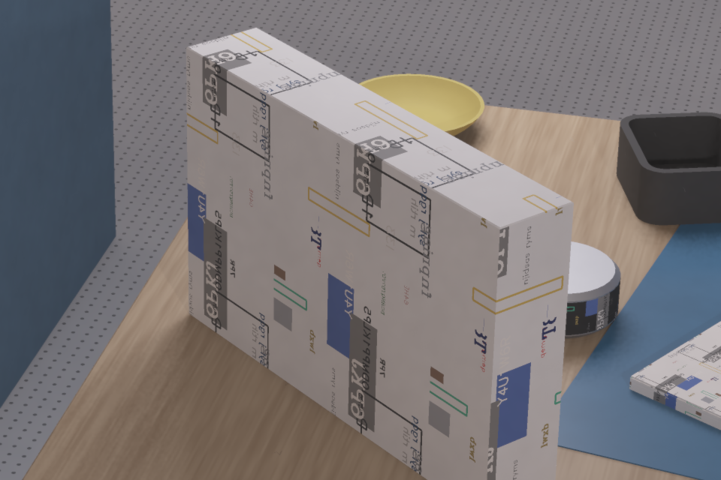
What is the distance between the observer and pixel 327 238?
1.666 m

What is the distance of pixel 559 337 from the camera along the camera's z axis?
159.2 centimetres

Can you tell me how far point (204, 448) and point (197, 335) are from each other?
14.3 cm

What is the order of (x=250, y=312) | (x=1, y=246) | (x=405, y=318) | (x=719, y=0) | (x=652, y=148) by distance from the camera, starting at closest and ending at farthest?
(x=405, y=318), (x=250, y=312), (x=652, y=148), (x=1, y=246), (x=719, y=0)

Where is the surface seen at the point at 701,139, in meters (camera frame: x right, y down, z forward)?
(0.260, -0.077, 2.038)

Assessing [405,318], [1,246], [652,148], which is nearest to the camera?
[405,318]

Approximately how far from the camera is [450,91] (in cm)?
212.6

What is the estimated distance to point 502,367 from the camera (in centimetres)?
157.0

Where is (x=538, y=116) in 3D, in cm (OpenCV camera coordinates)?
(14.1, -9.8, 212.5)

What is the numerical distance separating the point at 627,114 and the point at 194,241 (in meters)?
2.580

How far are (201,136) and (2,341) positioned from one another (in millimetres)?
1737

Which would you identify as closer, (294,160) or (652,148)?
(294,160)

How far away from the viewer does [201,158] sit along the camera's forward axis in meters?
1.760

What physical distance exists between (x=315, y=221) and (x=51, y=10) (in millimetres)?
1856

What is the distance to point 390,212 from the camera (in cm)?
160.3

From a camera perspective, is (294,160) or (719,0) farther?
(719,0)

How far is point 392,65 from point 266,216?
9.062ft

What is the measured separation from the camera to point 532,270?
155.3 centimetres

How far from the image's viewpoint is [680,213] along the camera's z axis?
1.958 metres

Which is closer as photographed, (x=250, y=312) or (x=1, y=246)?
(x=250, y=312)

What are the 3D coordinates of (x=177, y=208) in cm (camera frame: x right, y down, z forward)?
(-27.3, -4.7, 398.3)

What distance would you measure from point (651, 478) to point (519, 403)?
0.121 metres

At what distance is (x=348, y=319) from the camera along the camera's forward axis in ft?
5.487
